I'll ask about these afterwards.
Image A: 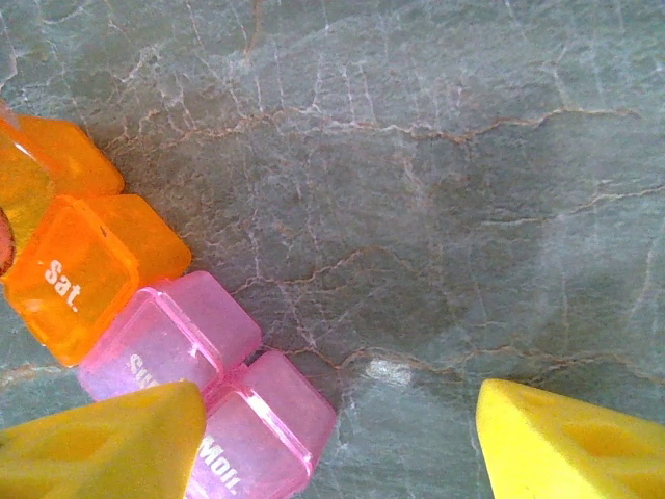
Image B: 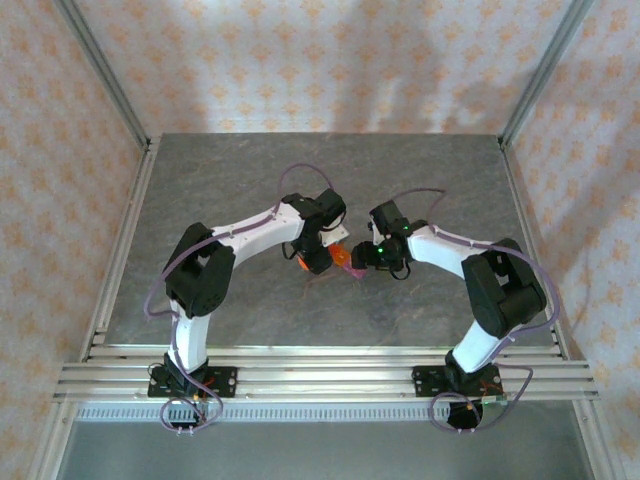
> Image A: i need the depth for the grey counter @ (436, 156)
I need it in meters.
Roughly 0.088m.
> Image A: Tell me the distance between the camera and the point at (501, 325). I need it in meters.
Roughly 0.091m.
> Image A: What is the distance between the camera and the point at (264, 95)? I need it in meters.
Roughly 0.097m.
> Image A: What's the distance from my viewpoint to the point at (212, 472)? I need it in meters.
Roughly 0.095m.
